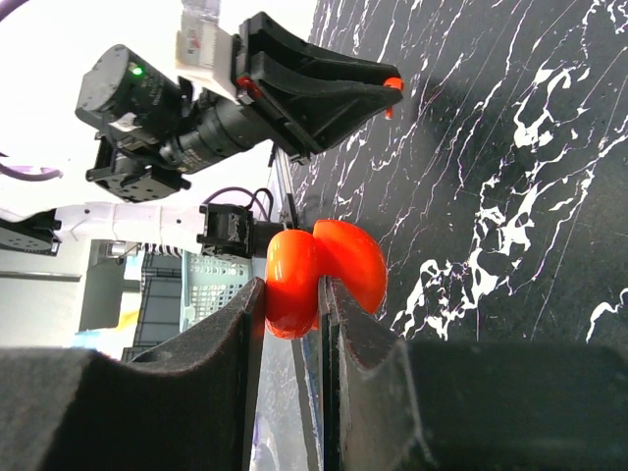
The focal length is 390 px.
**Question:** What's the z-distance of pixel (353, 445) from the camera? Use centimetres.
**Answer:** I'd estimate 7 centimetres.

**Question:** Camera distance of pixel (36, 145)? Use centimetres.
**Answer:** Its depth is about 76 centimetres.

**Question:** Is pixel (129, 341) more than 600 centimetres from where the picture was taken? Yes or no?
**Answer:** No.

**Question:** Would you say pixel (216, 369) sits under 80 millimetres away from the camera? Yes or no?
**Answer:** Yes.

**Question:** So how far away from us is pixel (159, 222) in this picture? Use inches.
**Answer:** Roughly 22 inches.

